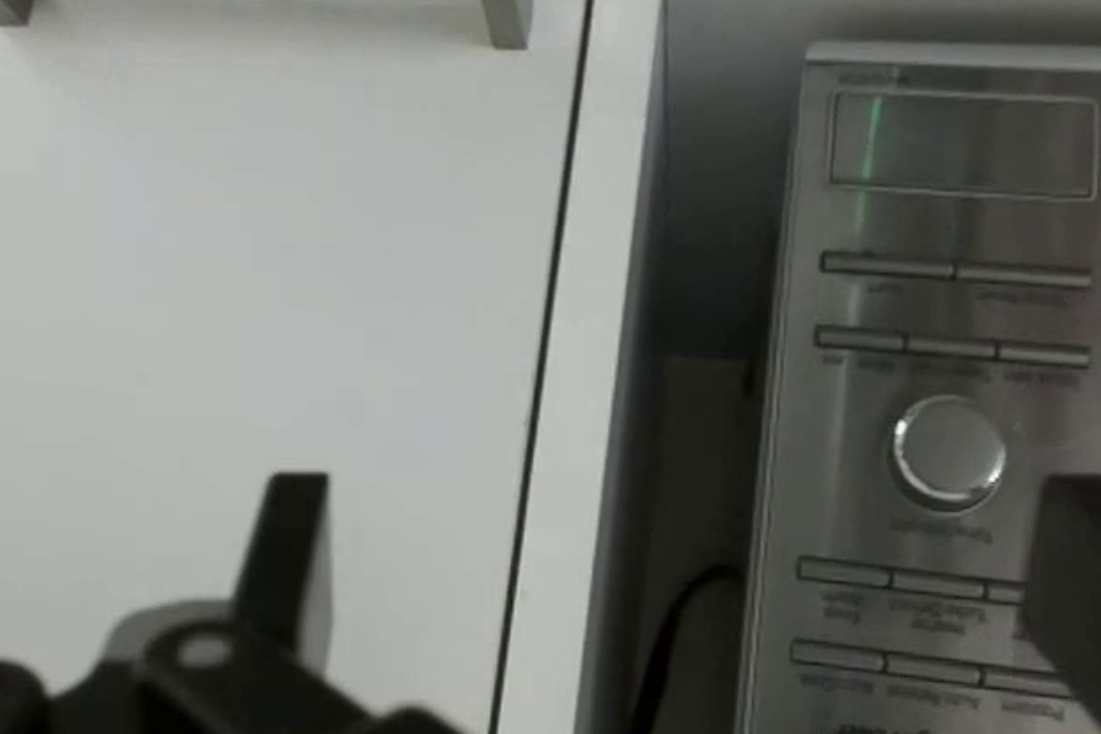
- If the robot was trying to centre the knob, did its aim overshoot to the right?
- No.
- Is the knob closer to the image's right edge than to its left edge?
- Yes.
